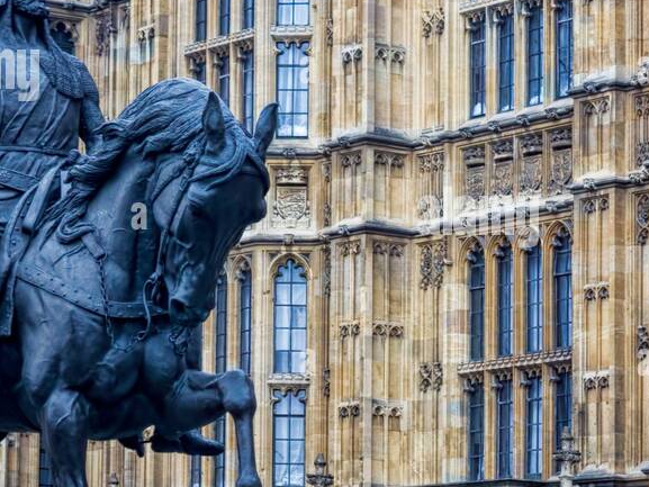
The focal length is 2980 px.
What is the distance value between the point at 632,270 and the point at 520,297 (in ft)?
10.8

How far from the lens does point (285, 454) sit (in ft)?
140

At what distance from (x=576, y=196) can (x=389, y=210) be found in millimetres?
4522

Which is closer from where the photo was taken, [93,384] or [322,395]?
[93,384]

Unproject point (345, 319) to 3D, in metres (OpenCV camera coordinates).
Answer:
(0.30, 1.08, 42.22)

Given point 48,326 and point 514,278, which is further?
point 514,278

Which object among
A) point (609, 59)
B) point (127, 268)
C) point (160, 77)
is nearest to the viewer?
point (127, 268)

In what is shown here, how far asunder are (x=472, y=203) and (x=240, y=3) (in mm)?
4976

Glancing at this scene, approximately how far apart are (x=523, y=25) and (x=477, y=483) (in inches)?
257

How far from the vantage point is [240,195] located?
17.1m

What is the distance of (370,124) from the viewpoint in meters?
42.1

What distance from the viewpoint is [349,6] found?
4266 centimetres

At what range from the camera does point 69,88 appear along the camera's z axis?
18.7 metres

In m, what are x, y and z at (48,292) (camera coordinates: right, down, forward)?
(-1.61, 0.29, 17.57)

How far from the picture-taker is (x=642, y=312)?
37244 millimetres

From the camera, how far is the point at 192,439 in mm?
18447

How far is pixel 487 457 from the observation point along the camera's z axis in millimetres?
40665

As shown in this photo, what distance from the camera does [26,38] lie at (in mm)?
18742

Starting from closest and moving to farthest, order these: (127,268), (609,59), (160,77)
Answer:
(127,268) < (609,59) < (160,77)

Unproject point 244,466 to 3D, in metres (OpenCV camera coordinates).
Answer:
(-0.46, 1.28, 17.16)

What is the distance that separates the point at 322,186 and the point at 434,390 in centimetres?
346

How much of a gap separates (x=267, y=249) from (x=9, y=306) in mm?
25132
